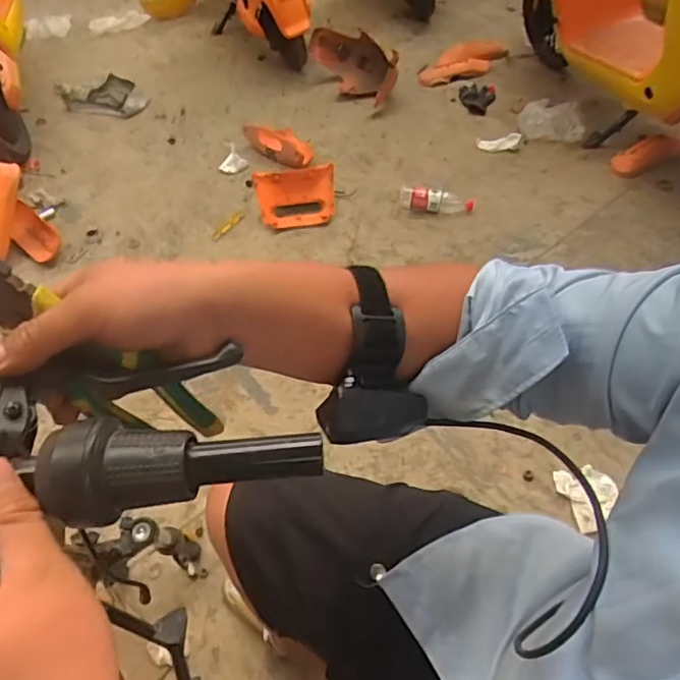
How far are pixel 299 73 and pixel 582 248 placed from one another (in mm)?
1463

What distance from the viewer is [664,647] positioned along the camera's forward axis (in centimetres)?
26.3

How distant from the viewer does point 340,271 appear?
1.272 ft

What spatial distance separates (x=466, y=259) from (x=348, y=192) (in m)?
0.494

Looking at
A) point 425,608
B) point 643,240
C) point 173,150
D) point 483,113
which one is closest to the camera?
point 425,608

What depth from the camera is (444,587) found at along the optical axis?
1.725 ft

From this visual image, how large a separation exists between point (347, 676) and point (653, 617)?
37.9 cm

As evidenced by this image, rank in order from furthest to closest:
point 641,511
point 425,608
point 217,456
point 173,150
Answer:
point 173,150
point 425,608
point 641,511
point 217,456

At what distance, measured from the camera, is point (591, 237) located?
1.700 metres

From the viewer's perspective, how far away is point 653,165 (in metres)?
1.837

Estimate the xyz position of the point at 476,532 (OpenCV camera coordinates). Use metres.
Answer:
(0.130, 0.183, 0.556)

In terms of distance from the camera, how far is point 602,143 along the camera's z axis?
6.541ft

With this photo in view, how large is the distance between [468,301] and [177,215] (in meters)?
1.617

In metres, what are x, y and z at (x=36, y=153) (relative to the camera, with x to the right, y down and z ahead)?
(-1.076, -0.662, 2.072)

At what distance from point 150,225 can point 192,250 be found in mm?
173

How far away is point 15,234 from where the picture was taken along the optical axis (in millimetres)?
1730

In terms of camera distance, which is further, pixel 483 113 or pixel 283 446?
pixel 483 113

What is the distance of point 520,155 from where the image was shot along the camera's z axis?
2006mm

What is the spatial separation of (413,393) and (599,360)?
11.7 centimetres

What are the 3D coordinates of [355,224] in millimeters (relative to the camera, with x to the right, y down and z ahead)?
(49, -355, 1800)

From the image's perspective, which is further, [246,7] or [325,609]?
[246,7]

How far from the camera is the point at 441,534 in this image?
561 mm
